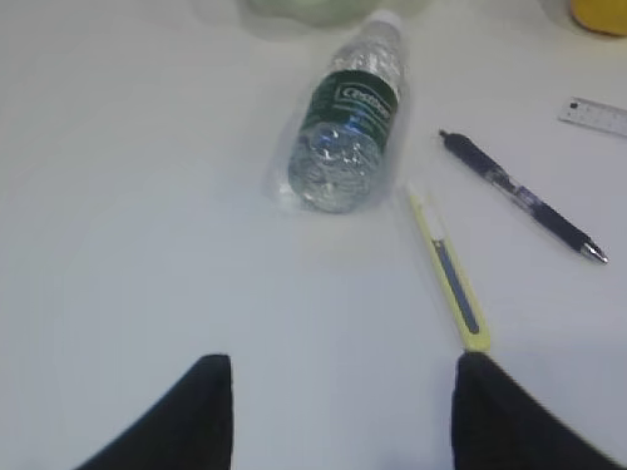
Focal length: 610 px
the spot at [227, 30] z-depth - 54.5 centimeters.
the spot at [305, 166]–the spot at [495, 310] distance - 14.8 centimeters.
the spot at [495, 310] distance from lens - 36.7 centimeters.
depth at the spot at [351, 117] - 39.1 centimeters.
